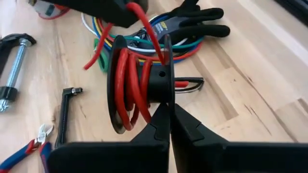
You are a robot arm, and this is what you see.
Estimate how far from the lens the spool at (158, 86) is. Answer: 10.3 cm
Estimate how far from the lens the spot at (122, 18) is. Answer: 11.7 cm
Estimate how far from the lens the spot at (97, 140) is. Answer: 22.9 cm
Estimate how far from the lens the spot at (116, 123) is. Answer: 9.5 cm
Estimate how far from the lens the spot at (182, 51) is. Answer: 26.4 cm
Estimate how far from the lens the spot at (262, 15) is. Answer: 28.2 cm
